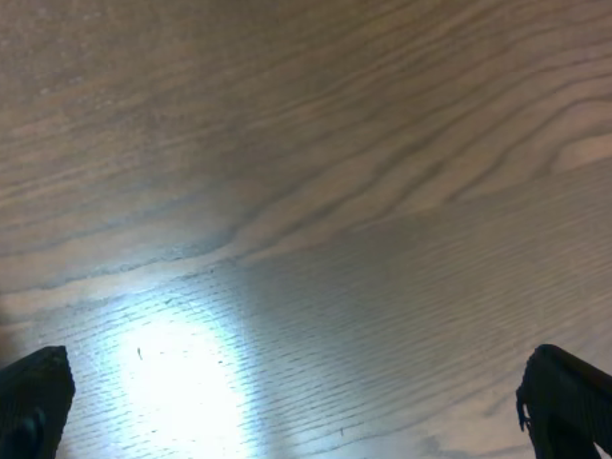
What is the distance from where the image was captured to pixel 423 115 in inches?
11.10

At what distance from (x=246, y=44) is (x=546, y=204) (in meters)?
0.231

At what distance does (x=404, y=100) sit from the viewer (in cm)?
27.7

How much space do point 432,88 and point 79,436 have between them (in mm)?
336

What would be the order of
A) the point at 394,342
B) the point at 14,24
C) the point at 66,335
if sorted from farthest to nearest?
the point at 394,342 → the point at 66,335 → the point at 14,24

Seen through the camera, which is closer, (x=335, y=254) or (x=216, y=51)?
(x=216, y=51)

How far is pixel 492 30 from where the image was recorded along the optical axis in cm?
27.7

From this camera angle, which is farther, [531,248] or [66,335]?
[531,248]

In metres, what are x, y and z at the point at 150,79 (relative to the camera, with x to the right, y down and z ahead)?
(-0.092, -0.088, 0.246)

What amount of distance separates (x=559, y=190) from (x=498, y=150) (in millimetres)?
57

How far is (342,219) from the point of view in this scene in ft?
0.949

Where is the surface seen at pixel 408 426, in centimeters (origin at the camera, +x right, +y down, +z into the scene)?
(7.8, 15.1, 33.9)

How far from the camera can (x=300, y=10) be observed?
25.3 cm

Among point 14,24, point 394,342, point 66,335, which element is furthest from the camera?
point 394,342

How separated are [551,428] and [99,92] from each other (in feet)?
0.847

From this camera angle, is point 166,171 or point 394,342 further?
point 394,342

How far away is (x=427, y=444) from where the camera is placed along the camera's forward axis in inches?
13.67

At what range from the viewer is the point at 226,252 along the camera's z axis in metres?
0.280

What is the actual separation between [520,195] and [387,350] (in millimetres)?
143

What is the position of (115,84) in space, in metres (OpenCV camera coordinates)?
(-0.112, -0.085, 0.243)

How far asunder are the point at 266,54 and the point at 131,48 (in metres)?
0.078

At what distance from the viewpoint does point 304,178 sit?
0.911 feet

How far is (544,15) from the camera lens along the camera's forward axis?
28.0cm
